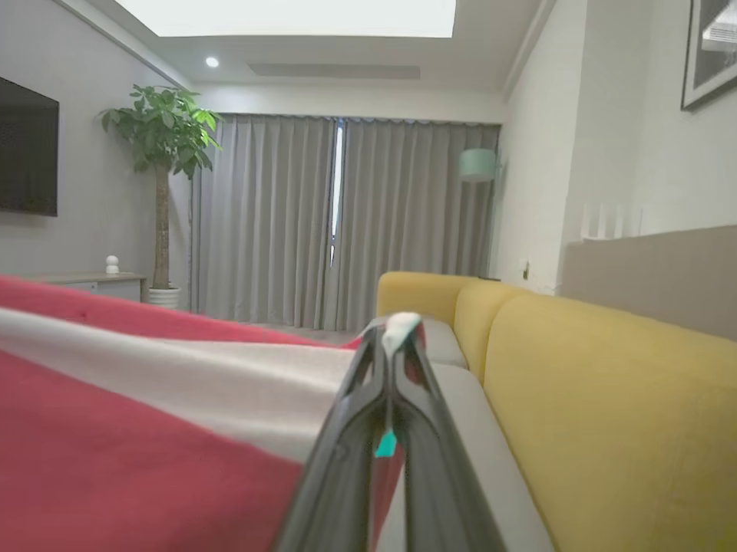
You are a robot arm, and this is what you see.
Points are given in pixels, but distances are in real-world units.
1. what is distance between point 282,307 and point 27,52
8.0 feet.
2. depth from camera for point 624,193
5.1 feet.
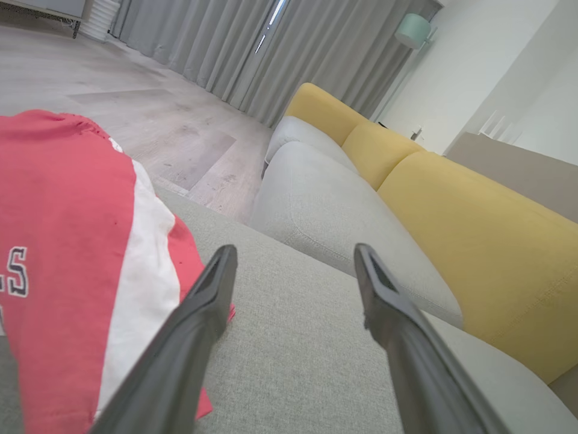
3. what is distance between point 164,25 and point 547,167
11.5 feet.
4. depth from camera for point 547,167
3.7 feet.
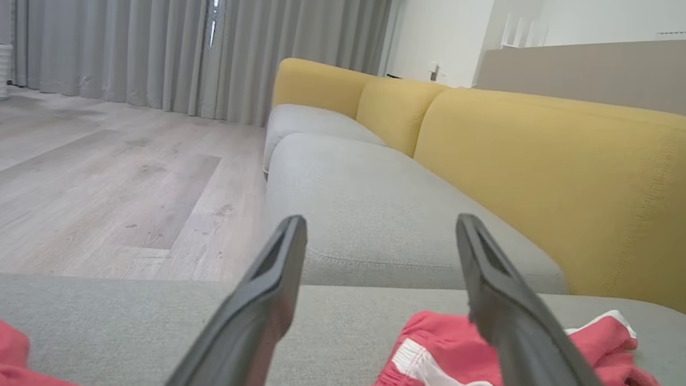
5. what is distance between point 442,283 and point 194,20
10.9 feet.
6. depth from camera for point 112,174
5.4 feet.
